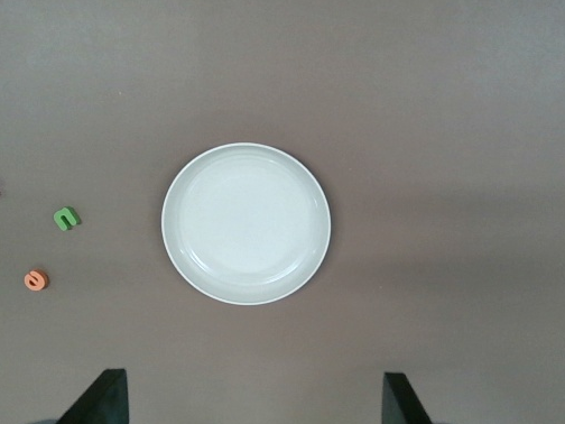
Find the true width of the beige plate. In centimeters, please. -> 20.0 cm wide.
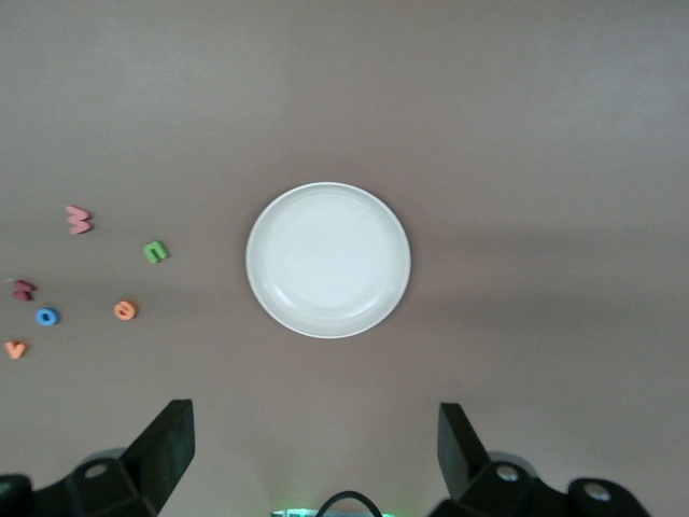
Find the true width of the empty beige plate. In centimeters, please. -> 20.1 cm wide.
